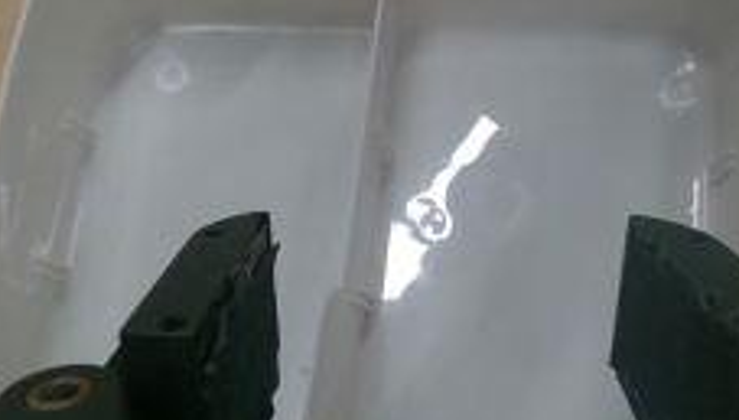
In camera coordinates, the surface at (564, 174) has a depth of 174 millimetres.
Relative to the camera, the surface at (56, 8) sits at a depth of 186 millimetres.
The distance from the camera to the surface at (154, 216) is 188 millimetres.
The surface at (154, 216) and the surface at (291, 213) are 37 millimetres apart.
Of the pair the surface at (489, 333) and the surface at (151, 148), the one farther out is the surface at (151, 148).
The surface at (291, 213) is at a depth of 183 millimetres.
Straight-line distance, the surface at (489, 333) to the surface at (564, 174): 44 millimetres.
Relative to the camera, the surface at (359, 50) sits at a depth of 193 millimetres.
